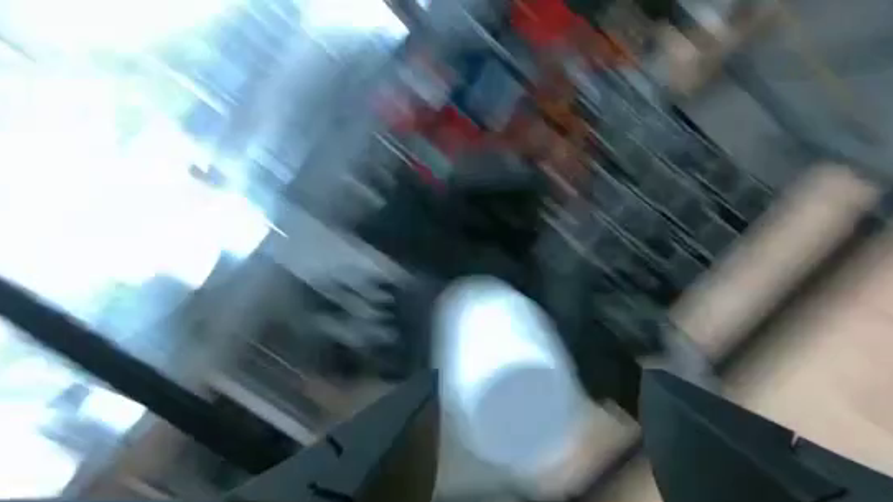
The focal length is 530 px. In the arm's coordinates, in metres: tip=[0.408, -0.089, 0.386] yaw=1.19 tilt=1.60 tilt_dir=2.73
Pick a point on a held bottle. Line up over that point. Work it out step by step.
Held bottle: at (498, 387)
Going straight down, the gripper lands: below the picture
Error right in the picture ≈ -0.020 m
Error up in the picture ≈ 0.035 m
Picture right, in the arm's axes = (cos(yaw), sin(yaw)) = (cos(1.19), sin(1.19)) = (0.372, 0.928)
Picture up, in the arm's axes = (-sin(yaw), cos(yaw)) = (-0.928, 0.372)
Move = error right · picture right + error up · picture up = -0.020 · (0.372, 0.928) + 0.035 · (-0.928, 0.372) = (-0.040, -0.006) m
Goal = tip + move = (0.408, -0.089) + (-0.040, -0.006) = (0.368, -0.095) m
Distance to move = √((-0.040)² + (-0.006)²) = 0.040 m
Lined up before moving (within 0.02 m)? 0.040 ≥ 0.02, so no
